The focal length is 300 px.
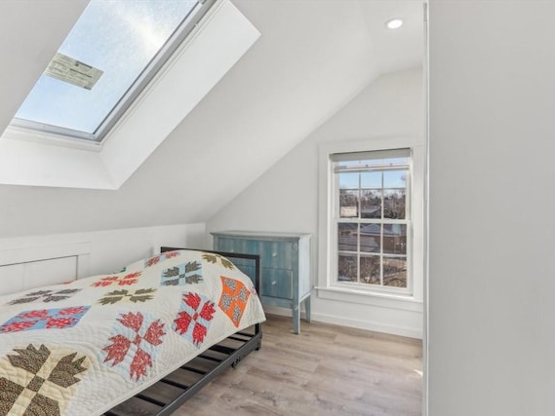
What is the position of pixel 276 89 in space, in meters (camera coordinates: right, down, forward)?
(-0.01, -0.86, 2.13)

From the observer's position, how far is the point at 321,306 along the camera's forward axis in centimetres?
302

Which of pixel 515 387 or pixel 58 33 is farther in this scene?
pixel 58 33

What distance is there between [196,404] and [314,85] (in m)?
2.34

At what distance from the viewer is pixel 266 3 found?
1.51 m

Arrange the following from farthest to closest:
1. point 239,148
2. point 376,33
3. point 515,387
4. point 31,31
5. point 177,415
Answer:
1. point 239,148
2. point 376,33
3. point 177,415
4. point 31,31
5. point 515,387

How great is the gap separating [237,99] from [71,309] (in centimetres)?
155

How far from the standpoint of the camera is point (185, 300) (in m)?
1.76

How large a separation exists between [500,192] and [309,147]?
112 inches

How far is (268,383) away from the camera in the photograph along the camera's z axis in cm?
196

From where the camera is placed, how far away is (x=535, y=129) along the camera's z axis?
294 mm

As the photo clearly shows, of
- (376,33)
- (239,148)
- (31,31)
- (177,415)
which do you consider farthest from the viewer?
(239,148)

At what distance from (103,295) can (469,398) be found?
74.2 inches

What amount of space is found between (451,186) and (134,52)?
1.94 m

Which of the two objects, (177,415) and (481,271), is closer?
(481,271)

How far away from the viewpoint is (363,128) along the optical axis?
9.39 feet

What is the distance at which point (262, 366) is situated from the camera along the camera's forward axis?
2163 millimetres

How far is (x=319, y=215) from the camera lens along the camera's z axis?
3.03 meters

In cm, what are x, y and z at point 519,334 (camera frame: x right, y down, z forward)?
(24, 13, 30)

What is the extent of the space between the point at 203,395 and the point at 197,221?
1993mm

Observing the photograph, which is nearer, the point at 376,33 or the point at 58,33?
the point at 58,33

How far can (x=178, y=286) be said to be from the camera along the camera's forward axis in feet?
6.20

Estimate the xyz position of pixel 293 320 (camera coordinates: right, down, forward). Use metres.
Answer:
(0.15, 1.09, 2.87)
